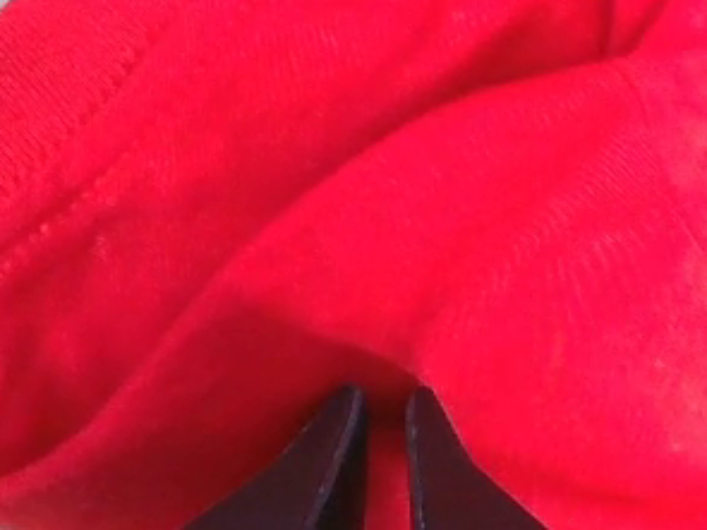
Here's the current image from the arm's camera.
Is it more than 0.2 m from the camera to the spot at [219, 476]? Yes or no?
no
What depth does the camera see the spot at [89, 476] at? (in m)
approx. 0.141 m
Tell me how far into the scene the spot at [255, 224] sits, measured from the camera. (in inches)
approx. 5.6 in
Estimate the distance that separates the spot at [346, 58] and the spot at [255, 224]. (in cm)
approx. 2.8 cm
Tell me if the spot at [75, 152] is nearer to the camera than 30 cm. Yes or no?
yes
